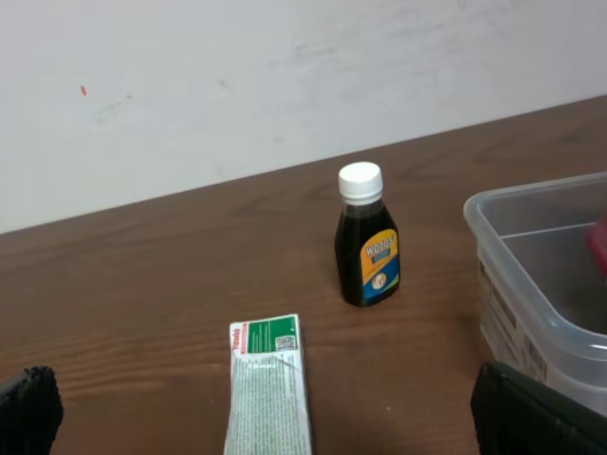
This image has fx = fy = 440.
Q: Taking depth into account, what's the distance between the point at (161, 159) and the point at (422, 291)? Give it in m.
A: approximately 0.395 metres
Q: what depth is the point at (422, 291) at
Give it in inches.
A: approximately 14.2 inches
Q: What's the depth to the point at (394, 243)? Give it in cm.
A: approximately 33.6 centimetres
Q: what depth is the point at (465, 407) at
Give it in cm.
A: approximately 26.9 centimetres
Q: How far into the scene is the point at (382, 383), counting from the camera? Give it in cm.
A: approximately 29.2 centimetres
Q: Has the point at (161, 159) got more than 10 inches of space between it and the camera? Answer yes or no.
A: yes
